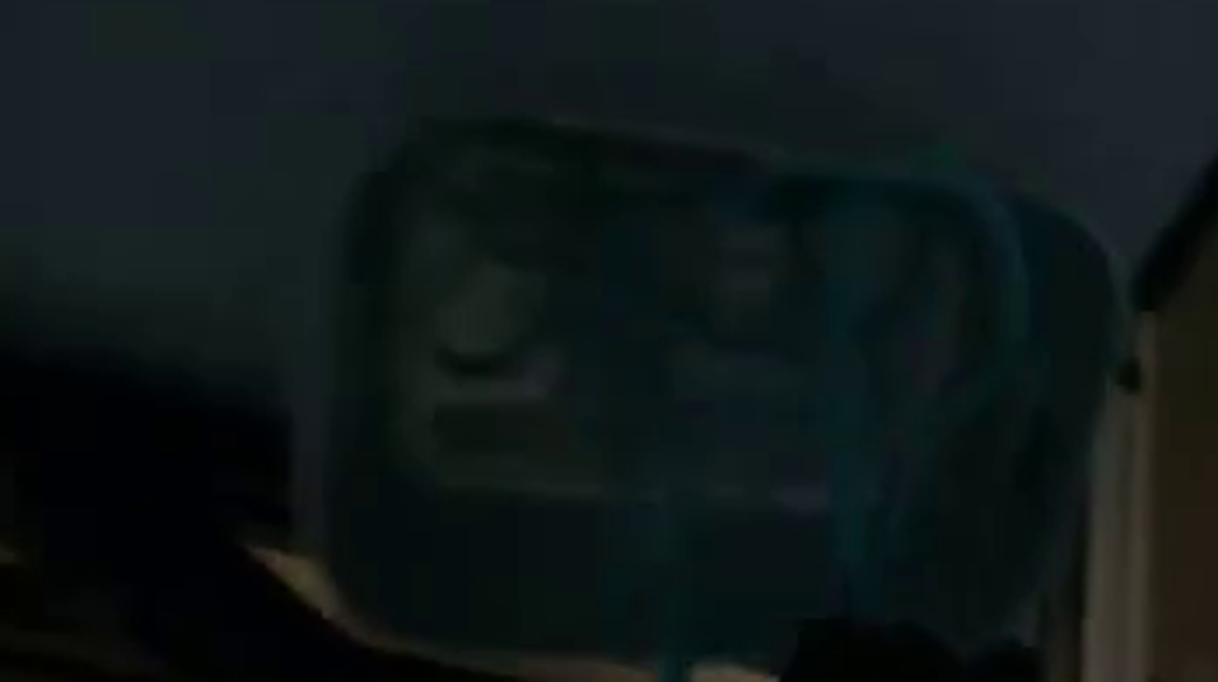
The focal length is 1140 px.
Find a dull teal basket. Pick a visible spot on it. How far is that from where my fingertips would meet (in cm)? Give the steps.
Where the fingertips would meet: pixel (883, 674), depth ≈ 11.0 cm
Dull teal basket: pixel (698, 393), depth ≈ 26.0 cm
Ahead = object depth - fingertip depth = 26.0 - 11.0 = 15.0 cm
Right of the fingertips ≈ -2.9 cm
Down from the fingertips ≈ -3.8 cm
Total distance = √(ahead² + right² + down²) = √(15.0² + (-2.9)² + (-3.8)²) = 15.7 cm
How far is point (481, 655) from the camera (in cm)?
21.7
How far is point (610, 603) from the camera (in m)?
0.240
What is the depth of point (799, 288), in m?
0.251
